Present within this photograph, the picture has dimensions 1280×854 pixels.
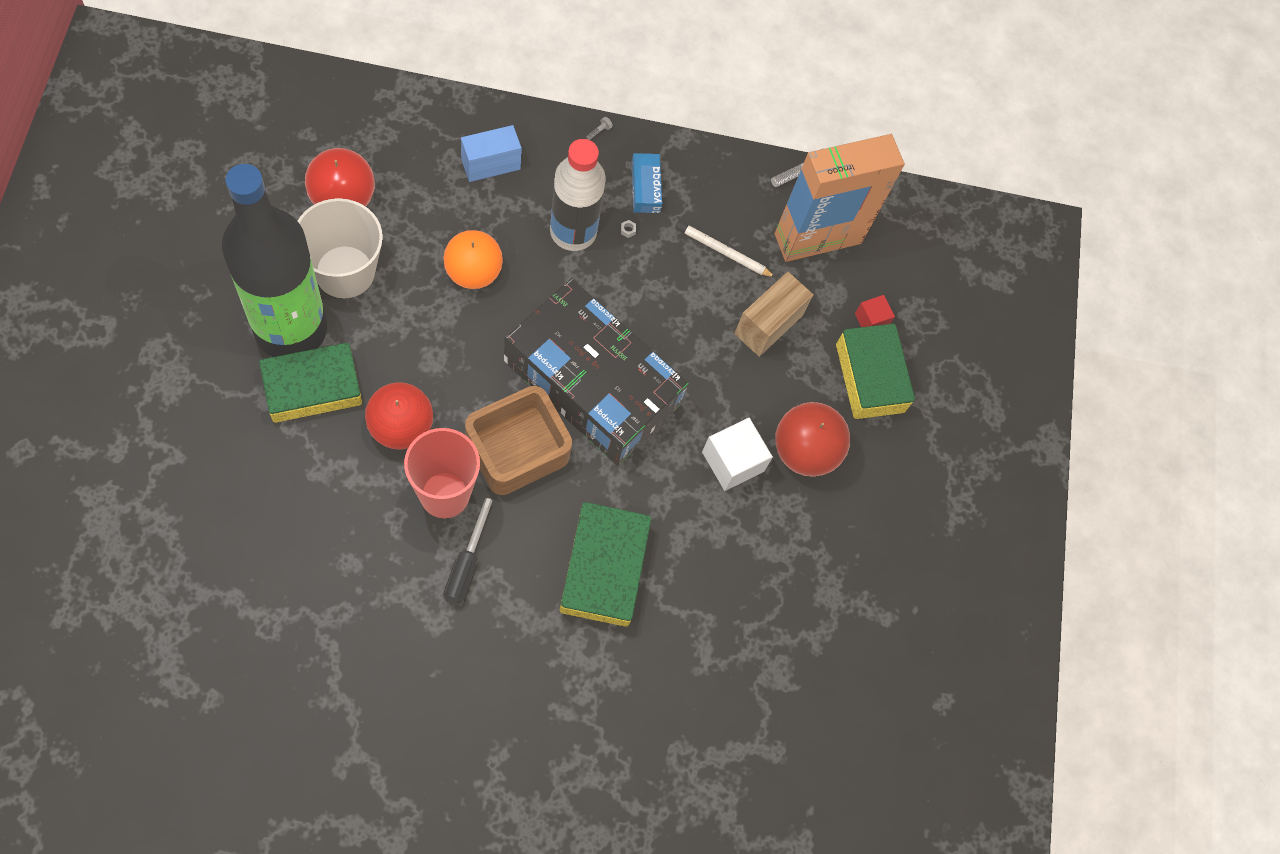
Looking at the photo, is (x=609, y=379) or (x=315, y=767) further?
(x=609, y=379)

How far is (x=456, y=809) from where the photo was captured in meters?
1.282

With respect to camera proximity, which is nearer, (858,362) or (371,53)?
(858,362)

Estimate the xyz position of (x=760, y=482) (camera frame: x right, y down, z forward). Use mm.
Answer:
(127, 58, 1430)

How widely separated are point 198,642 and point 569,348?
1.520ft

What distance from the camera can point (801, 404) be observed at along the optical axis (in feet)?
4.629

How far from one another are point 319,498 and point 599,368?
12.29 inches

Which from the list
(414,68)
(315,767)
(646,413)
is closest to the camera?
(315,767)

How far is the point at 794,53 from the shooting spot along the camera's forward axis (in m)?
2.396

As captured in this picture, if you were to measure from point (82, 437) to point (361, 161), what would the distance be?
0.403 m

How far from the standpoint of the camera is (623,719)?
1.328m

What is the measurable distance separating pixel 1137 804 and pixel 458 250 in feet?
4.296

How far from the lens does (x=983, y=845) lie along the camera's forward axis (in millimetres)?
1323

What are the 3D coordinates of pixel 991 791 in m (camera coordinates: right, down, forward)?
(0.347, 0.360, 1.342)

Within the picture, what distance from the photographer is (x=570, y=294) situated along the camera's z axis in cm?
141.4

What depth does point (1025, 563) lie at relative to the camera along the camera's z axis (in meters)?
1.430

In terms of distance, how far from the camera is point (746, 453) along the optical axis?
1388 millimetres
